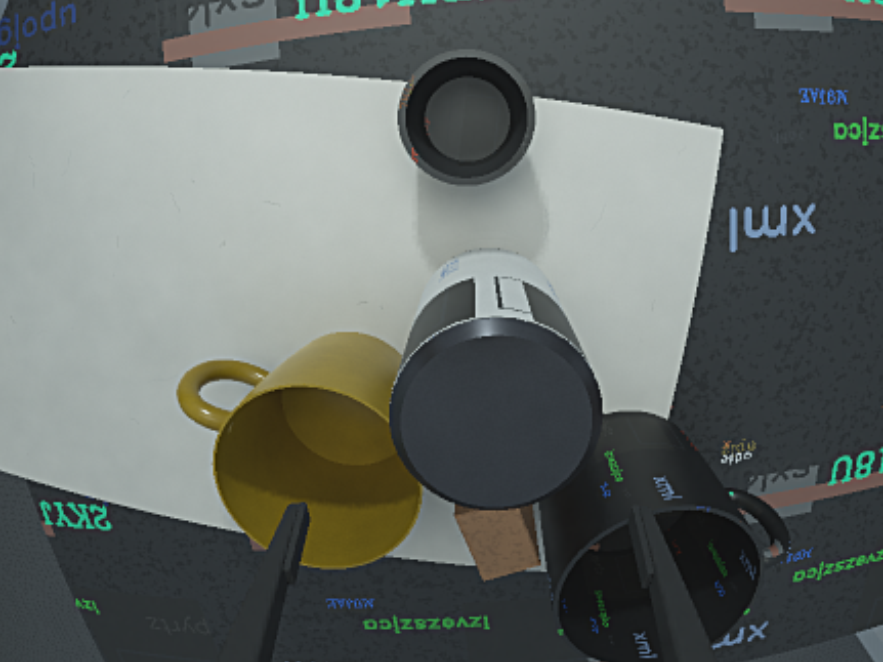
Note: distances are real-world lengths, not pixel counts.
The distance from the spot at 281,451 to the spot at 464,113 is 18.2 centimetres.
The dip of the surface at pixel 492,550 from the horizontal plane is 0 degrees.
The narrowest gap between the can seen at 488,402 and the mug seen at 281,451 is 0.6 centimetres.
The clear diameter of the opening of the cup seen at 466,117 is 4.8 centimetres.
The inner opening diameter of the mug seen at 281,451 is 8.2 centimetres.
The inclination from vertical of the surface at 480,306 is 0 degrees.
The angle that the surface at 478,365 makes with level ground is 0 degrees.
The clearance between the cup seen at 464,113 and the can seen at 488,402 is 3.2 centimetres.
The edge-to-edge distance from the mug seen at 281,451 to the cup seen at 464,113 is 8.1 centimetres.
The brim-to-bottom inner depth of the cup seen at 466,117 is 3.5 centimetres.
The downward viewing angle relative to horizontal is 72 degrees.
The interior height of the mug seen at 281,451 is 7.8 centimetres.
